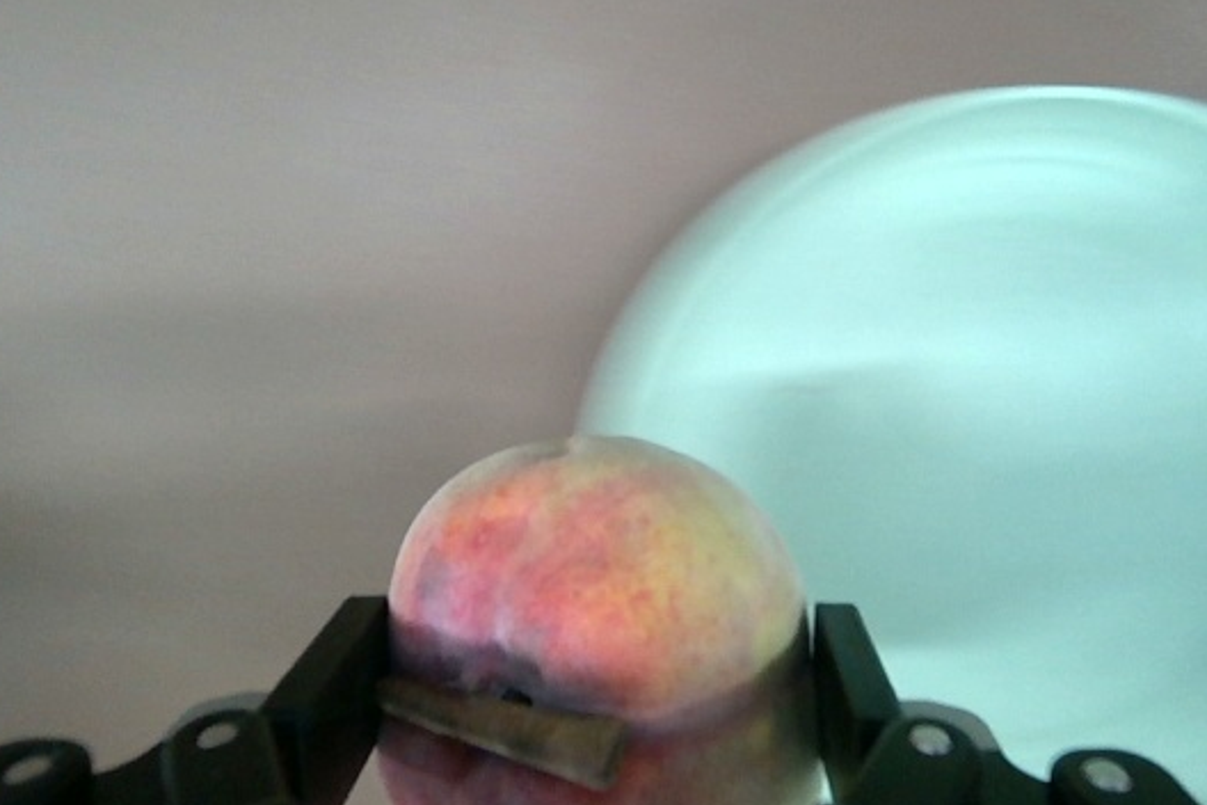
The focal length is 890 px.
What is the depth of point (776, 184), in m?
0.250
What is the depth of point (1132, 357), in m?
0.245
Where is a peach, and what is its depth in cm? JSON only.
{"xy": [593, 575], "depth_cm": 12.4}
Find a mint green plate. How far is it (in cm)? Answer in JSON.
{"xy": [1038, 353], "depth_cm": 24.9}
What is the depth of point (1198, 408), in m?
0.244
